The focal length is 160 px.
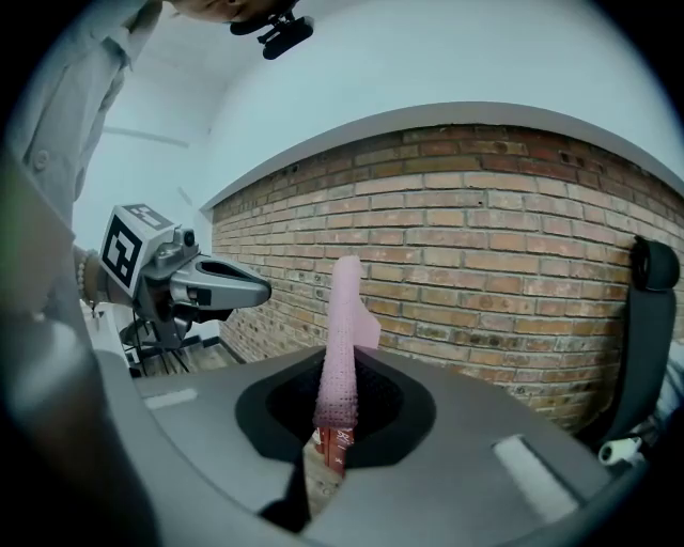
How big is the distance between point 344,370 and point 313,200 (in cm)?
69.0

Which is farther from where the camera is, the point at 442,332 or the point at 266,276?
the point at 266,276

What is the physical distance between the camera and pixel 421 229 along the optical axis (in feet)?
1.493

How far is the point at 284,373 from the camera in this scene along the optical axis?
63mm

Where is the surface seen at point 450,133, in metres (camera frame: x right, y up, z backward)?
(0.351, 0.435, -0.367)

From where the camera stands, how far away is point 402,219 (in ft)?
1.584

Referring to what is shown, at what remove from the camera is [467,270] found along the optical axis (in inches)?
15.56

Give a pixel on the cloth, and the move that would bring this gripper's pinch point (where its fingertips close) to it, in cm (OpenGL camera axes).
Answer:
(344, 332), offset (0.9, 1.3, 1.2)

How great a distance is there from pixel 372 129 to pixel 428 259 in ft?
1.483

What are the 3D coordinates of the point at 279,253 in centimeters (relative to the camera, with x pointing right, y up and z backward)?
(-31.7, 7.4, -79.8)

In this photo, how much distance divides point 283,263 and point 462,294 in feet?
2.467

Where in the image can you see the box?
[333,450]

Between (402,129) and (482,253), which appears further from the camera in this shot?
(402,129)

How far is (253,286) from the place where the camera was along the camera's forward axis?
0.159 meters

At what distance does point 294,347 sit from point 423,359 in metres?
0.629

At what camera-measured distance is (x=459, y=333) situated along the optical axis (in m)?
0.409

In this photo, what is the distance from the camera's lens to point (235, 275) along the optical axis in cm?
18.0

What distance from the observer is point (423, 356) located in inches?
18.37

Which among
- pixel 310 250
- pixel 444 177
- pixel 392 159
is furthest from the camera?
pixel 310 250
